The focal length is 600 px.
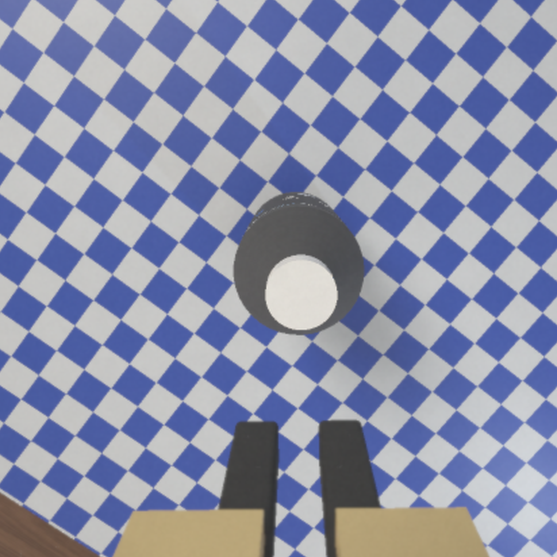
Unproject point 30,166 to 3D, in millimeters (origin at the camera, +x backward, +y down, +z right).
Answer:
(-406, -74, -165)

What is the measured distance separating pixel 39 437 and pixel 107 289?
0.408ft

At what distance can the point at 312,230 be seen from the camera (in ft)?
0.919

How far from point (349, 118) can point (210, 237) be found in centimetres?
12.3

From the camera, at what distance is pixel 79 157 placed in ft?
1.325

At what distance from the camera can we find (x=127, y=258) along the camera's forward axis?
417mm

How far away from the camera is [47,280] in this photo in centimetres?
42.1

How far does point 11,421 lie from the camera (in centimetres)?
44.3

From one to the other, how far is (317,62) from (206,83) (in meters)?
0.073

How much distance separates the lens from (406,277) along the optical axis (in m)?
0.418

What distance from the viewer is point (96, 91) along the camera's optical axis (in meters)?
0.395

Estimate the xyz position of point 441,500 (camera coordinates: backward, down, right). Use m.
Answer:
(-0.452, 0.169, 0.124)

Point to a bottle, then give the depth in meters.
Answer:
(296, 276), 0.249 meters

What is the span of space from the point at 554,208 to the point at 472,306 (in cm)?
8.6

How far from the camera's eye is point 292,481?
0.450 m
